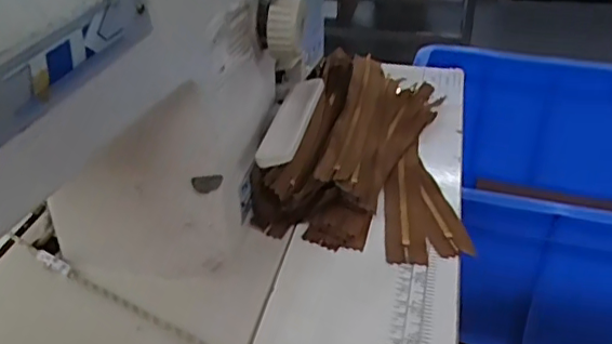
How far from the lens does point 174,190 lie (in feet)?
1.163

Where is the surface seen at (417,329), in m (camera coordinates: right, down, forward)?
(0.064, 0.089, 0.357)

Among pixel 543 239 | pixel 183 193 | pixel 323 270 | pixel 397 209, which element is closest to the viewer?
pixel 183 193

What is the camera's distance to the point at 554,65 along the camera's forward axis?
841 millimetres

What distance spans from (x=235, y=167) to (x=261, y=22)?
9.1cm

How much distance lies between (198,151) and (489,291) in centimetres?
38.9

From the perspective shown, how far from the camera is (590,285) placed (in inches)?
22.96

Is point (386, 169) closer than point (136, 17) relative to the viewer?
No

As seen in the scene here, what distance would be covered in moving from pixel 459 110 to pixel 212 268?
0.297 metres

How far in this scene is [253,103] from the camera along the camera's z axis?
1.354ft

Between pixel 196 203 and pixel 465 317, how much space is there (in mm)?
389

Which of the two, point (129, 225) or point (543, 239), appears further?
point (543, 239)

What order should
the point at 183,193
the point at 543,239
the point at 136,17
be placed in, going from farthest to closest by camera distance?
the point at 543,239 → the point at 183,193 → the point at 136,17

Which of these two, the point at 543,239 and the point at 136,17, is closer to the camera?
the point at 136,17

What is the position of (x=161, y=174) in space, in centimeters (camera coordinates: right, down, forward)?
(-8.0, 0.2, 34.8)

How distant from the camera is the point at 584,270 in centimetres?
57.7

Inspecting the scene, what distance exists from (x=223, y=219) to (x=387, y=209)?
125 millimetres

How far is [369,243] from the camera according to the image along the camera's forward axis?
16.42 inches

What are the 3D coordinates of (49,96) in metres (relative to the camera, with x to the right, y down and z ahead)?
(-0.084, -0.025, 0.205)

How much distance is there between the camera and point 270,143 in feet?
1.293

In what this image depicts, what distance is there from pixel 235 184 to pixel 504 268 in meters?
0.327

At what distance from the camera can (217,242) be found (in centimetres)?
38.6

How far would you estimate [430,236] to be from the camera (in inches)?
16.60
